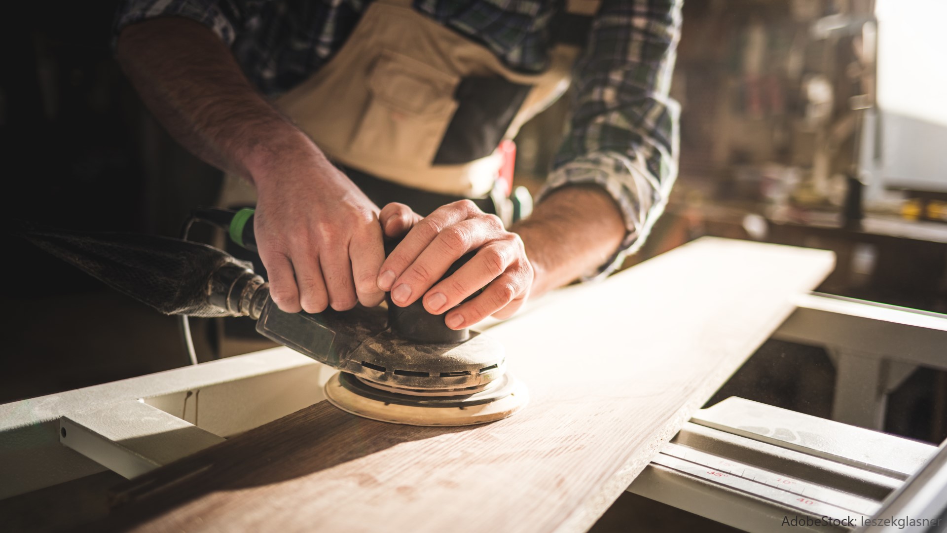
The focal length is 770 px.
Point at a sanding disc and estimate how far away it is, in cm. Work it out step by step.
Pixel: (427, 406)
Edges: (329, 400), (522, 406)
Size in pixels = √((522 − 329)² + (406 − 400)²) = 193 px
Real size ≈ 14.1 cm
Distance from the camera = focal length × real size / size in pixels = 770 × 14.1 / 193 = 56.3 cm
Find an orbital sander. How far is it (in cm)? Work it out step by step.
Pixel: (346, 341)
Edges: (23, 228), (520, 406)
Size in pixels = √((520 − 23)² + (406 − 228)²) = 528 px
Real size ≈ 39.6 cm
Distance from the camera = focal length × real size / size in pixels = 770 × 39.6 / 528 = 57.8 cm
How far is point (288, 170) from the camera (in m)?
0.588
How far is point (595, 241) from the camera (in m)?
0.841
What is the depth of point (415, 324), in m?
0.564
